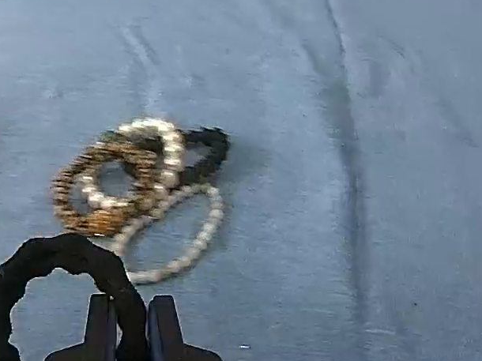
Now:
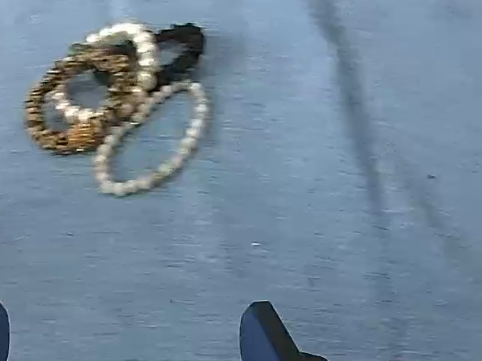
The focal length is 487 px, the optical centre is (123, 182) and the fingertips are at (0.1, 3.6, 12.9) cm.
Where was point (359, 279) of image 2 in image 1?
out of view
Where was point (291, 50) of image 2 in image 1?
[306, 167]
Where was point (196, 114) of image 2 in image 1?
[210, 219]
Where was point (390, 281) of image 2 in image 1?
out of view
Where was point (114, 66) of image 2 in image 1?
[142, 162]
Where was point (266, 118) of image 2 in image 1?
[273, 230]
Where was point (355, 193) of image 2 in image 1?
[342, 312]
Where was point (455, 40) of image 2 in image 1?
[461, 169]
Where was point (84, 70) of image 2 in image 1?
[114, 159]
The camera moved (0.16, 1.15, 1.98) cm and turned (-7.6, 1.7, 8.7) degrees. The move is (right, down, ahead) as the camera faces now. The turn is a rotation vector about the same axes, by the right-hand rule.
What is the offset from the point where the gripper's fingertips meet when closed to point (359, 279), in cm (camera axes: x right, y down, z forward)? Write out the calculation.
In image 1: out of view, so can't triangulate
Estimated depth ≈ 15.7 cm
Right of the camera ≈ 8.5 cm
Down from the camera ≈ 3.5 cm
From the fingertips = (right, down, depth) - fingertips = (8.5, 3.5, 15.7) - (0.1, 3.6, 12.9) = (8.4, -0.1, 2.8) cm
Between the fingers? no
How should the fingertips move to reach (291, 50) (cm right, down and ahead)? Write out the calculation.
In image 1: (306, 167)
Lens distortion: too large to triangulate
Estimated depth ≈ 23.6 cm
Right of the camera ≈ 8.8 cm
Down from the camera ≈ -6.9 cm
From the fingertips = (right, down, depth) - fingertips = (8.8, -6.9, 23.6) - (0.1, 3.6, 12.9) = (8.7, -10.5, 10.7) cm
Between the fingers? no
